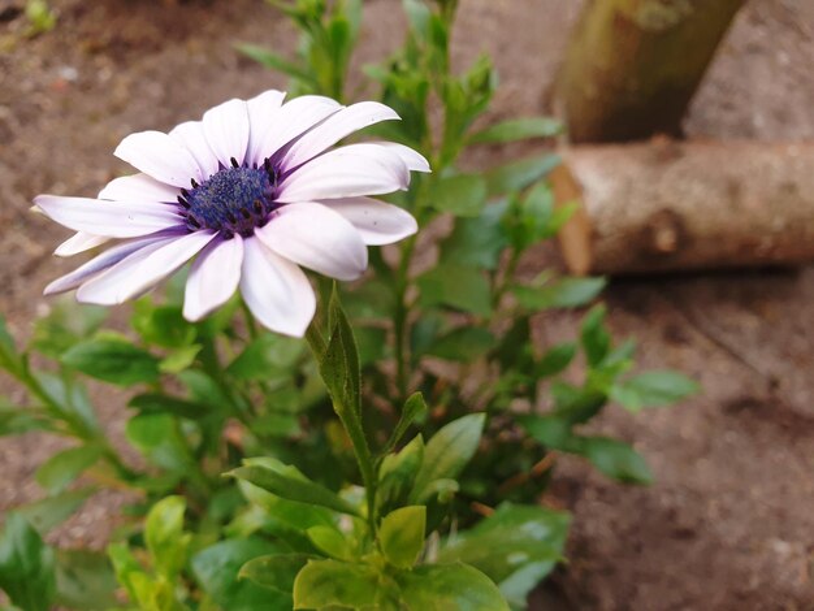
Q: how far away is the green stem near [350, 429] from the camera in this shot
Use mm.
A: 202 mm.
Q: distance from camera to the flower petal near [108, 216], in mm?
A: 188 mm.
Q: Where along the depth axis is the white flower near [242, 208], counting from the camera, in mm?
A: 188 mm.
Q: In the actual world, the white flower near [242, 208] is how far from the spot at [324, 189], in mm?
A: 16 mm.
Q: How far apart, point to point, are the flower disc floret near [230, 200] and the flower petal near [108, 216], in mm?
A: 19 mm.
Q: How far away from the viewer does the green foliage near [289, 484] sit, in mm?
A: 210 mm.
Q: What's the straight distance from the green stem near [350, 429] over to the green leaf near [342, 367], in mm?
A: 15 mm.
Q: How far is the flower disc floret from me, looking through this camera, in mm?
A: 190 mm.
